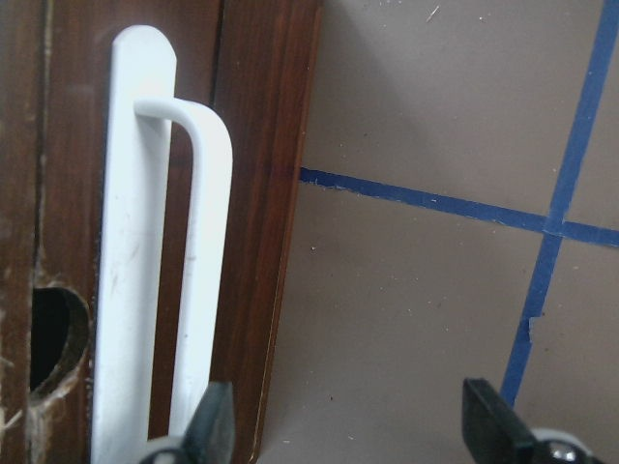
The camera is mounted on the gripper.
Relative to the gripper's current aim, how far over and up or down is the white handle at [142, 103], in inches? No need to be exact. 3 to the left, 4 up
